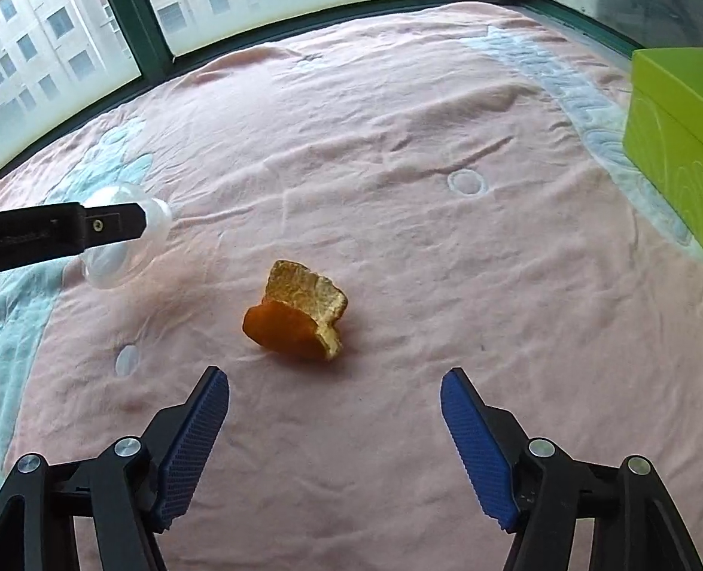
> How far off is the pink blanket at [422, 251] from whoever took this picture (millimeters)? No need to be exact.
The depth of the pink blanket at [422, 251] is 195 mm.
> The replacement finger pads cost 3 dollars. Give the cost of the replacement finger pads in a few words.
3 dollars
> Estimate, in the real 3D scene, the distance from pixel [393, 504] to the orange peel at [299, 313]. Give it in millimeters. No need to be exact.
The segment joining pixel [393, 504] and the orange peel at [299, 313] has a length of 90 mm.
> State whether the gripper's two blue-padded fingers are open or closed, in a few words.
Open, spread apart
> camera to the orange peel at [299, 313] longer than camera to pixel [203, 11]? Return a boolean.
False
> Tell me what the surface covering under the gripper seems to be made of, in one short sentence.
It seems to be made of soft fabric.
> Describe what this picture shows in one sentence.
A gripper with two blue-padded fingers is held over a piece of orange peel on a pink blanket, with a green box to the right, a clear rounded object near a black arm on the left, and windows behind.
